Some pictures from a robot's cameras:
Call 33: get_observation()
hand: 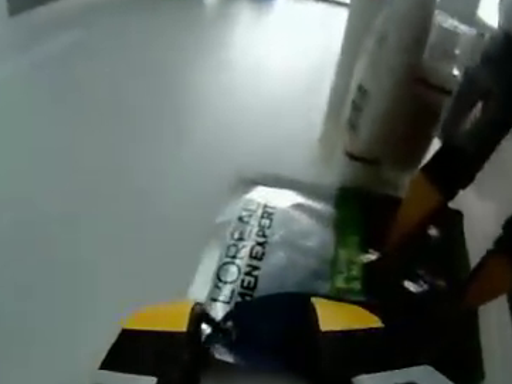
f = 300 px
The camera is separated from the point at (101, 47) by 0.36 metres.
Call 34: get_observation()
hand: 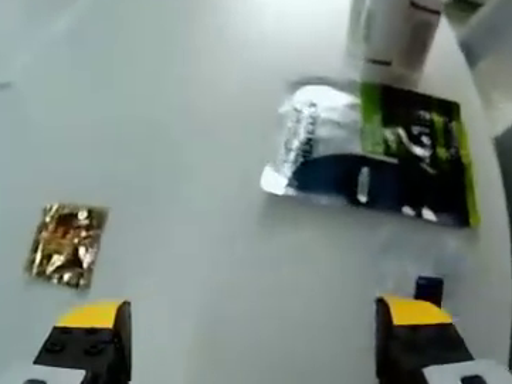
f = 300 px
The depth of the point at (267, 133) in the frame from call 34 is 0.22 metres.
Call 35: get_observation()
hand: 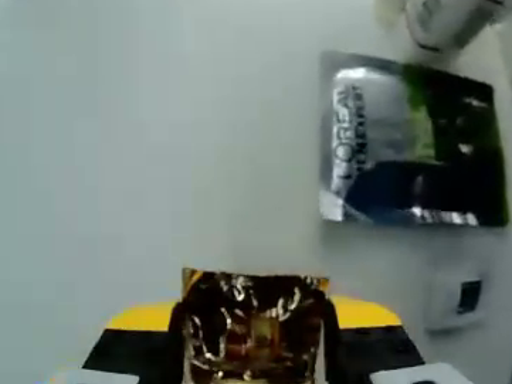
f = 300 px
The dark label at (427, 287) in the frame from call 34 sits 0.16 metres from the camera.
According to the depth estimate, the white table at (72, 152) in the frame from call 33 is 0.19 metres from the camera.
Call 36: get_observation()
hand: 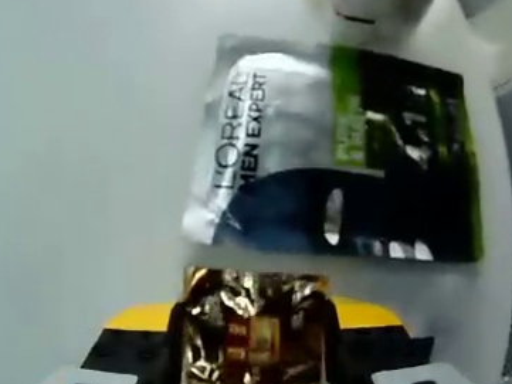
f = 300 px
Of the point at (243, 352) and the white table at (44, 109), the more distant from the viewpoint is the white table at (44, 109).
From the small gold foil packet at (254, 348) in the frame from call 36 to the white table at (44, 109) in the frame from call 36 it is 0.18 metres.
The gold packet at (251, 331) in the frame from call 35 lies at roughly 0.12 metres from the camera.
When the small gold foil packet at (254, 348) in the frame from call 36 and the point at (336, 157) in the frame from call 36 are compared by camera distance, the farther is the point at (336, 157) in the frame from call 36.
